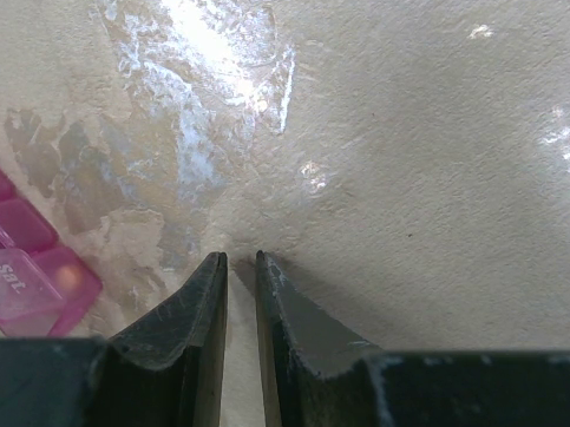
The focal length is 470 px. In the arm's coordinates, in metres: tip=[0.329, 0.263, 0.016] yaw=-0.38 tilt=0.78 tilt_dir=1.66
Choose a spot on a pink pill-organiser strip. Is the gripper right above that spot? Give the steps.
Pink pill-organiser strip: at (31, 284)
Spot straight below the gripper: (247, 257)
Offset right in the picture ≈ -0.070 m
Offset up in the picture ≈ -0.011 m
Picture right, in the arm's axes = (cos(yaw), sin(yaw)) = (cos(-0.38), sin(-0.38)) = (0.929, -0.371)
Picture up, in the arm's axes = (-sin(yaw), cos(yaw)) = (0.371, 0.929)
Move = offset right × picture right + offset up × picture up = -0.070 × (0.929, -0.371) + (-0.011) × (0.371, 0.929) = (-0.069, 0.016) m
New position = tip + move = (0.329, 0.263) + (-0.069, 0.016) = (0.260, 0.279) m
Length of the move = √((-0.069)² + 0.016²) = 0.071 m
Lined up (within 0.02 m)? 0.071 ≥ 0.02, so no
